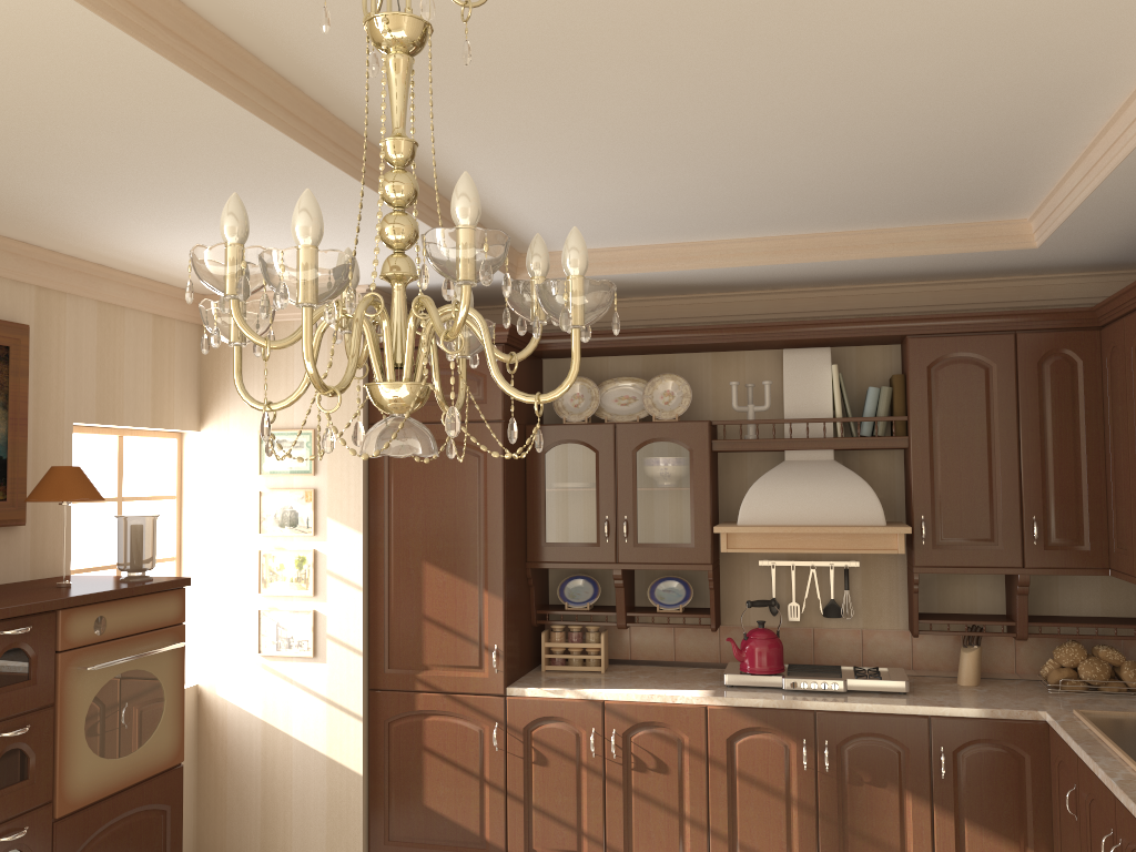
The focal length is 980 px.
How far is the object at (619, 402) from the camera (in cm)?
438.7
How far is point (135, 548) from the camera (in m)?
3.287
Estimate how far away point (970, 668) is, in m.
3.944
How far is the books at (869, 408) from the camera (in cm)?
414.1
